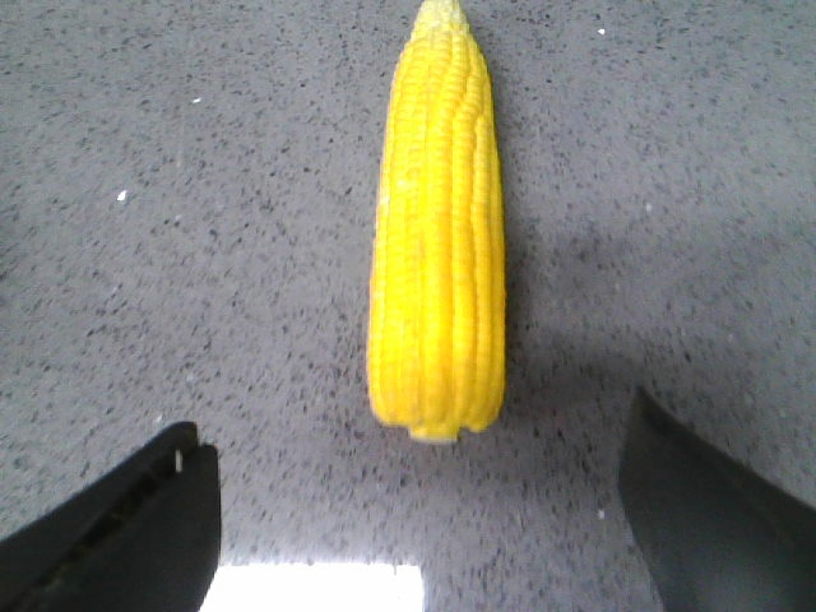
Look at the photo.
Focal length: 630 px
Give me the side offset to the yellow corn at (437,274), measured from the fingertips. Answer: 0.8 cm right
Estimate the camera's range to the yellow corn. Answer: 22.3 cm
